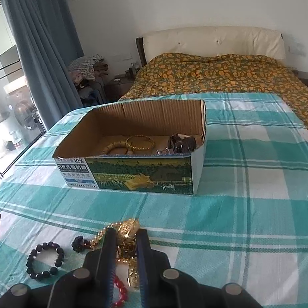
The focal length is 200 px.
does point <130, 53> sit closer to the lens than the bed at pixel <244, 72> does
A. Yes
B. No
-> B. No
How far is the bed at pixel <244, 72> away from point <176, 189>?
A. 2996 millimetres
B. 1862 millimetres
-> B. 1862 millimetres
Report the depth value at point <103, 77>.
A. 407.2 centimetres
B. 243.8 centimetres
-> B. 243.8 centimetres
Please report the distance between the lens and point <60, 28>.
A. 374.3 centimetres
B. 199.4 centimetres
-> B. 199.4 centimetres
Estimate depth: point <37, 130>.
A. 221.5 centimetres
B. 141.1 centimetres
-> A. 221.5 centimetres
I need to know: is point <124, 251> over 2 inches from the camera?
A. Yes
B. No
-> A. Yes
